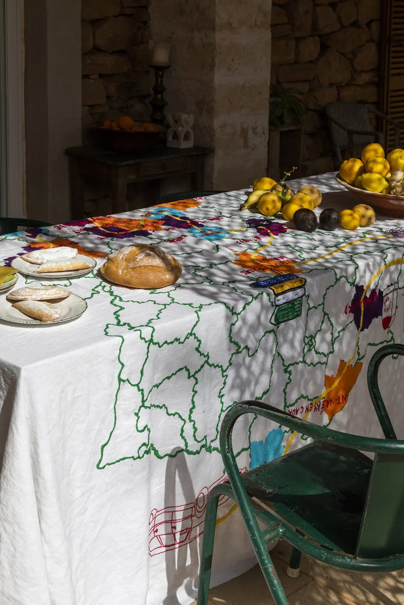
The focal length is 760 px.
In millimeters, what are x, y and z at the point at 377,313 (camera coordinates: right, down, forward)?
(544, 36, 2354)

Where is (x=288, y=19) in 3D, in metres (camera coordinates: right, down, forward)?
(0.66, -2.17, 5.84)

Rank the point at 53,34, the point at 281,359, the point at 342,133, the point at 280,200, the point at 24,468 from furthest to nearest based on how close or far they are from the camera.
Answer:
1. the point at 342,133
2. the point at 53,34
3. the point at 280,200
4. the point at 281,359
5. the point at 24,468

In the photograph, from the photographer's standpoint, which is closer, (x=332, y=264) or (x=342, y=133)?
(x=332, y=264)

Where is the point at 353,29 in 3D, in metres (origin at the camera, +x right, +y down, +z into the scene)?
(1.26, -2.27, 6.33)

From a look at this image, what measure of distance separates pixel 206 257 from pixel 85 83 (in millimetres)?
2769

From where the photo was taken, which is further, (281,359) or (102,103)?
(102,103)

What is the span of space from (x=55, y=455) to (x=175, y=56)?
3.61 meters

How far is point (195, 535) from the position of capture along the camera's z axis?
1.98 m

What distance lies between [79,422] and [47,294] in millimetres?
339

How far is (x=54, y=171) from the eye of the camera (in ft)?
15.0

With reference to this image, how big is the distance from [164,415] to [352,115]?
16.5 feet

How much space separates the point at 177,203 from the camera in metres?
2.89

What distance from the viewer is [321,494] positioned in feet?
5.59

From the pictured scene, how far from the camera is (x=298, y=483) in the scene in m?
1.74

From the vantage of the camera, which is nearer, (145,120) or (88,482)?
(88,482)

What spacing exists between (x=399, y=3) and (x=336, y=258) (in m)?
5.16

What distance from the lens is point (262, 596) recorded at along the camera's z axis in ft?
6.97

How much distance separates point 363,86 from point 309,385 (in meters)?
5.01

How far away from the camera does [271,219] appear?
8.73 ft

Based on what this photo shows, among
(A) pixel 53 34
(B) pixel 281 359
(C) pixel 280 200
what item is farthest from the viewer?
(A) pixel 53 34

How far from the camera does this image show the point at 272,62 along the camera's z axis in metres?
5.79

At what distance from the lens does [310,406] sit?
220 centimetres
